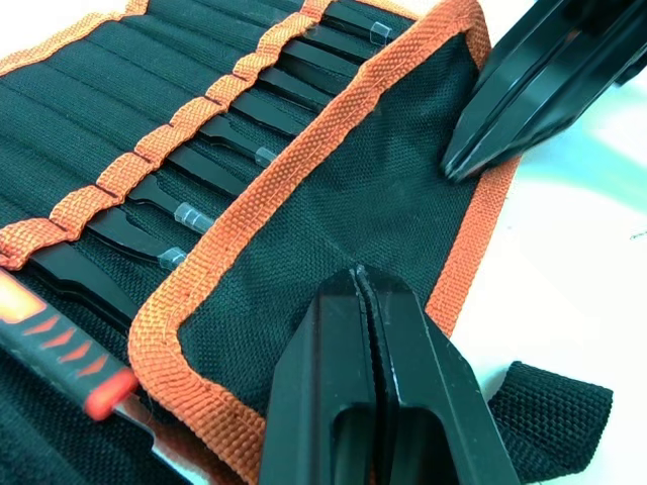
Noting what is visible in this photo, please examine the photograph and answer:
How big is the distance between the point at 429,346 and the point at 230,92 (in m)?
0.104

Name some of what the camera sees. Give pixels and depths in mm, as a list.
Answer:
- tweezers (217,136): 120 mm

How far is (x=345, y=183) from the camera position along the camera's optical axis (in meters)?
0.113

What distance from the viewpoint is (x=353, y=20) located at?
0.504 ft

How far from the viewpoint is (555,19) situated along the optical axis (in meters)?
0.120

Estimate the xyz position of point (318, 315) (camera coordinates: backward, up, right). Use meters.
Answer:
(-0.072, -0.014, -0.001)

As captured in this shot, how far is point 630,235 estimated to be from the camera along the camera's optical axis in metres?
0.119

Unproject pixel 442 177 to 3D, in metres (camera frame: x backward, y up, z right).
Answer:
(-0.122, 0.020, 0.037)

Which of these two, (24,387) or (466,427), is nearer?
(466,427)

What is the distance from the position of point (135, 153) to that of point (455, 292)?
0.097m

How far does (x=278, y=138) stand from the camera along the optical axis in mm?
122

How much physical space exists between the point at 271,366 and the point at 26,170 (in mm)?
88

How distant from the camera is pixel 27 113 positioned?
118mm

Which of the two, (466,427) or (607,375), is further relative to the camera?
(607,375)

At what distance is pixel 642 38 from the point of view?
0.113 metres

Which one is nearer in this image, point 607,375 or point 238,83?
point 607,375

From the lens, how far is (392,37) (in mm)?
149

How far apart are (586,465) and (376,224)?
7.0cm
